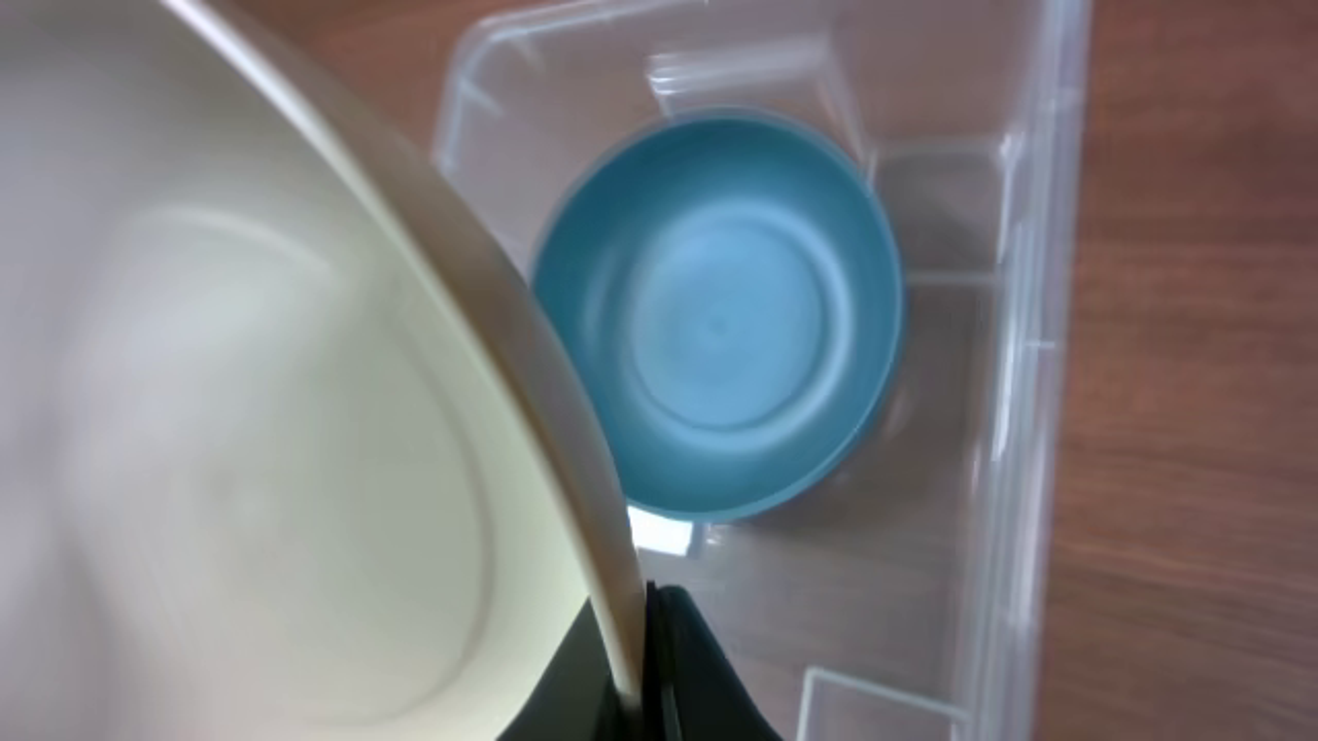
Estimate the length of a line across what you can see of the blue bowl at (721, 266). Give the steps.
Actual size ~ 19.8 cm
Opposite edges: (655, 133), (811, 482)
Size in pixels = sqrt((811 - 655)**2 + (482 - 133)**2) = 382 px
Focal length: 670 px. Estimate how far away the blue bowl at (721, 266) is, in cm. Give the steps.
Distance = focal length * actual size / size in pixels = 670 * 19.8 / 382 = 34.7 cm
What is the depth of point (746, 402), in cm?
35.6
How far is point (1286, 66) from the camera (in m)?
0.302
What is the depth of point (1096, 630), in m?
0.289
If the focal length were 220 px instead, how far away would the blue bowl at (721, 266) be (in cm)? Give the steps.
Distance = focal length * actual size / size in pixels = 220 * 19.8 / 382 = 11.4 cm
